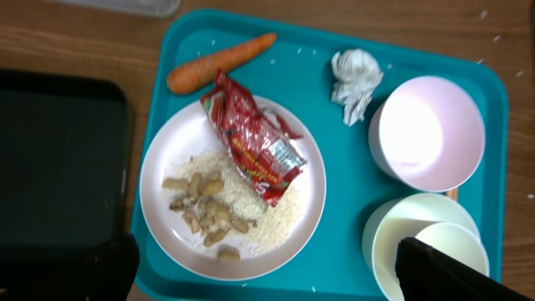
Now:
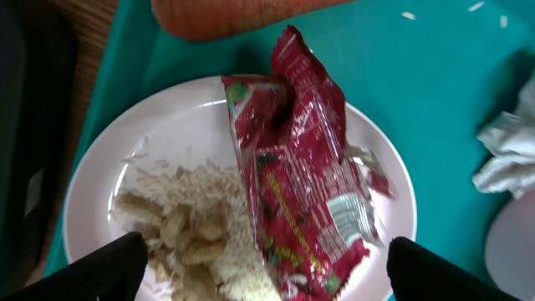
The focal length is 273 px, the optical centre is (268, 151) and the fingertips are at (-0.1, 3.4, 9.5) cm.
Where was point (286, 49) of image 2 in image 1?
[219, 78]
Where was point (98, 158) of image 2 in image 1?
[151, 161]
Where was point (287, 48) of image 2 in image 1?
[220, 78]
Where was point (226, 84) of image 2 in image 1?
[202, 101]
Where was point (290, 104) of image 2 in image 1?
[228, 99]
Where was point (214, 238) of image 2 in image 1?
[216, 178]
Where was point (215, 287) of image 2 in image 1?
[224, 208]
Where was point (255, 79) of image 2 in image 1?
[212, 92]
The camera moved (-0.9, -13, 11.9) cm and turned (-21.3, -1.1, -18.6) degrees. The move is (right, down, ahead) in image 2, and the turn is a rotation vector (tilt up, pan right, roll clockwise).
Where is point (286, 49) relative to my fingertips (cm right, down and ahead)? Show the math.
Match in image 1: (219, 78)
Lens distortion: small
Without the rotation = (219, 78) rotated by (21.3, 1.1, 18.6) degrees = (265, -62)
Shift in y = -62 − 49 = -111 px
Pixels from centre = -62 − 151 = -213 px
Depth = (focal length × move down − pixels from centre × move ahead) / shift = (273 × (-13) − (-213) × 11.9) / (-111) = (-3549 − (-2534.7)) / (-111) = -1014.3 / (-111) = 9.1 cm
Right of the camera = (x − centre x) × depth / focal length = (286 − 268) × 9.1 / 273 = 0.6 cm
Down from the camera = (y − centre y) × depth / focal length = (49 − 151) × 9.1 / 273 = -3.4 cm
From the fingertips = (right, down, depth) − fingertips = (0.6, -3.4, 9.1) − (-0.1, 3.4, 9.5) = (0.7, -6.8, -0.4) cm
Between the fingers? no
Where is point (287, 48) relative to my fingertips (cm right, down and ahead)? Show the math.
Match in image 1: (220, 78)
Lens distortion: small
Without the rotation = (220, 78) rotated by (21.3, 1.1, 18.6) degrees = (266, -61)
Shift in y = -61 − 48 = -109 px
Pixels from centre = -61 − 151 = -212 px
Depth = (focal length × move down − pixels from centre × move ahead) / shift = (273 × (-13) − (-212) × 11.9) / (-109) = (-3549 − (-2522.8)) / (-109) = -1026.2 / (-109) = 9.4 cm
Right of the camera = (x − centre x) × depth / focal length = (287 − 268) × 9.4 / 273 = 0.7 cm
Down from the camera = (y − centre y) × depth / focal length = (48 − 151) × 9.4 / 273 = -3.5 cm
From the fingertips = (right, down, depth) − fingertips = (0.7, -3.5, 9.4) − (-0.1, 3.4, 9.5) = (0.8, -6.9, -0.1) cm
Between the fingers? no
